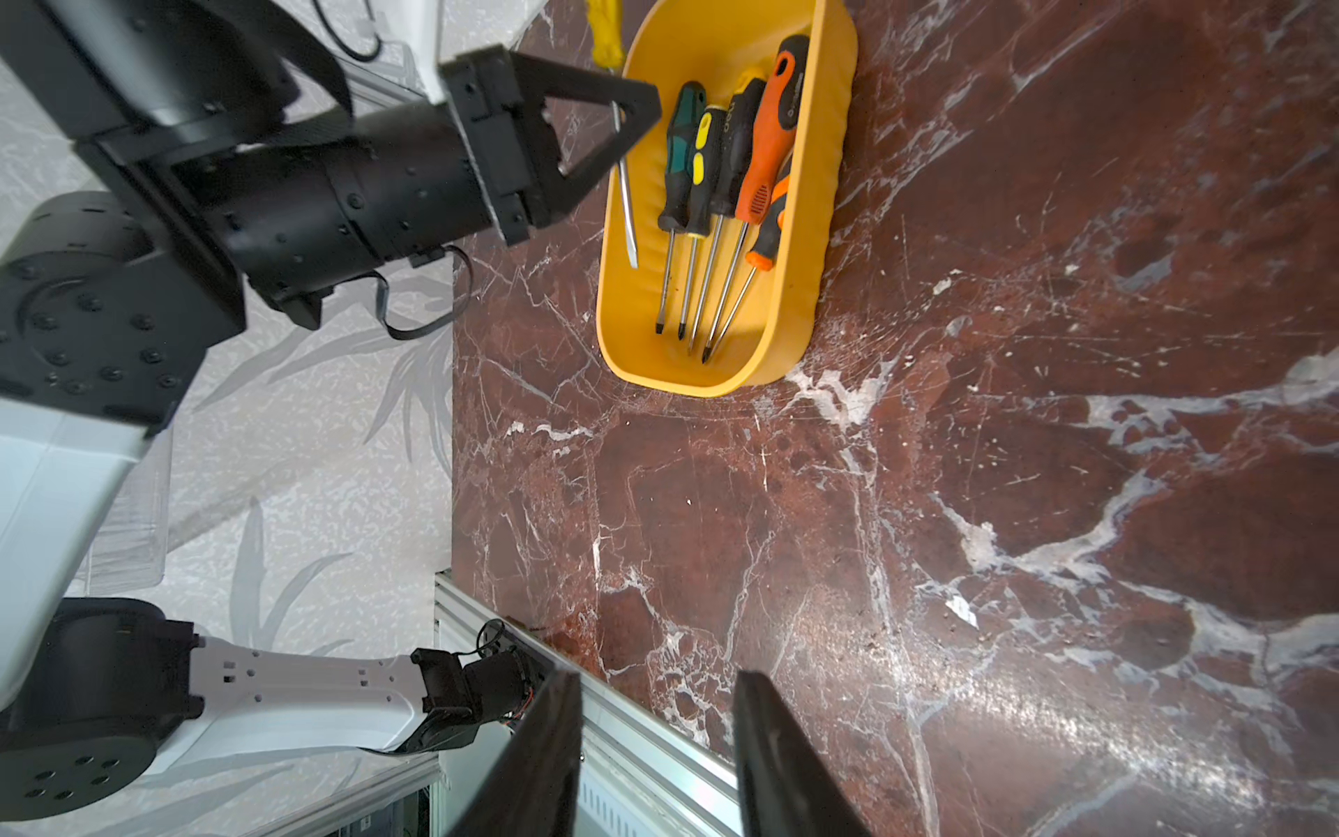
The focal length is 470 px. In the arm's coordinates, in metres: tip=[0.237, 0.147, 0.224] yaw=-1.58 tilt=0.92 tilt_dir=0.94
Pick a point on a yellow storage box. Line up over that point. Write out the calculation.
Yellow storage box: at (797, 318)
Where the gripper would land: (965, 533)
Error right in the picture ≈ -0.075 m
Error up in the picture ≈ 0.110 m
Picture right, in the arm's axes = (cos(yaw), sin(yaw)) = (cos(-1.58), sin(-1.58)) = (-0.009, -1.000)
Picture up, in the arm's axes = (-sin(yaw), cos(yaw)) = (1.000, -0.009)
Move = error right × picture right + error up × picture up = -0.075 × (-0.009, -1.000) + 0.110 × (1.000, -0.009) = (0.111, 0.074) m
New position = tip + move = (0.237, 0.147) + (0.111, 0.074) = (0.348, 0.221) m
Length of the move = √(0.111² + 0.074²) = 0.133 m
Already lined up (within 0.02 m)? 0.133 ≥ 0.02, so no
